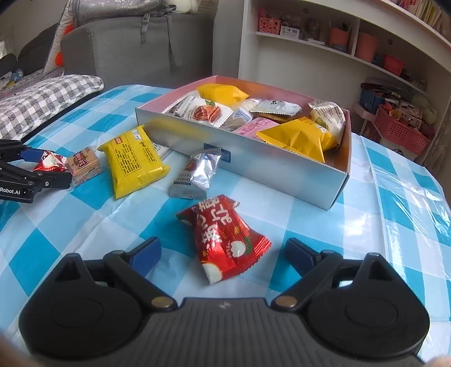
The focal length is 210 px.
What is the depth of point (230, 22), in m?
0.87
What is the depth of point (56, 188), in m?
0.17
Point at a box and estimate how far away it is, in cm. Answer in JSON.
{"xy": [299, 176], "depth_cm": 17.7}
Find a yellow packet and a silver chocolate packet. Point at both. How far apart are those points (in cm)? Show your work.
Yellow packet: at (135, 163), depth ≈ 19.2 cm
Silver chocolate packet: at (191, 184), depth ≈ 18.4 cm
Gap across the image ≈ 6.2 cm
Depth gap = 19.2 - 18.4 = 0.8 cm
Straight-line distance = √(gap across the image² + depth gap²) = √(6.2² + 0.8²) = 6.3 cm
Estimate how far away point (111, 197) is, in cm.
18.7
